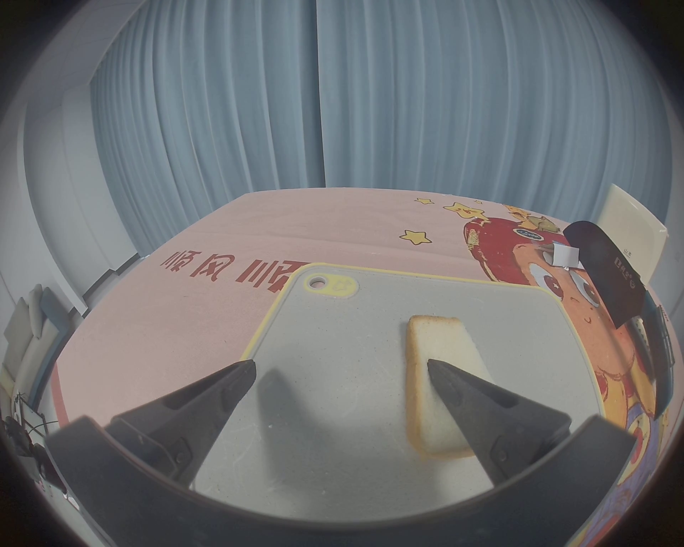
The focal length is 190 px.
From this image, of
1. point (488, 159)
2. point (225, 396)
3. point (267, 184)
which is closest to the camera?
point (225, 396)

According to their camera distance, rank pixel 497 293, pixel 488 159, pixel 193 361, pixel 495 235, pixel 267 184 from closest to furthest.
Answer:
pixel 193 361
pixel 497 293
pixel 495 235
pixel 488 159
pixel 267 184

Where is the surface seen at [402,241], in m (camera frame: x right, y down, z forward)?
(0.069, -0.038, 0.206)

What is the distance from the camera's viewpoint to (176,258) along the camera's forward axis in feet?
0.695

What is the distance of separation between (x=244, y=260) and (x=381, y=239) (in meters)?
0.156

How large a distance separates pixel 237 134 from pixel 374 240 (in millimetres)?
1092

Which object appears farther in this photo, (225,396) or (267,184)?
(267,184)

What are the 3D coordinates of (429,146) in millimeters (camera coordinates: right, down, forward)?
(377, -550, 655)

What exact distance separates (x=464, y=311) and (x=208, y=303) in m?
0.210

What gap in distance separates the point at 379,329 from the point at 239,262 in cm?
16.4

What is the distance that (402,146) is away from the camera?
0.706 meters

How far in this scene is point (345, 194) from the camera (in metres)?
0.360

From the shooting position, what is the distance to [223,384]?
0.208 feet

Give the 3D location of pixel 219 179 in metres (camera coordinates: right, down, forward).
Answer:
(-0.797, -0.617, 0.994)

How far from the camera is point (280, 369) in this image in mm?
97

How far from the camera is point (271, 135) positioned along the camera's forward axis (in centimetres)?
74.2

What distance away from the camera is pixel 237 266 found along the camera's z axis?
18.3 centimetres

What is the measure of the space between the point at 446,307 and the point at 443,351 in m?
0.047

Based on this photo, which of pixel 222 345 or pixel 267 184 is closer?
pixel 222 345

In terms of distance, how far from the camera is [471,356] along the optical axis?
8.4cm

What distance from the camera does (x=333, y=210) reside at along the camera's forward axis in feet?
0.949

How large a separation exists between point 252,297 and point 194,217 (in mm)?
1618

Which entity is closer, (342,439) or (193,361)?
(342,439)
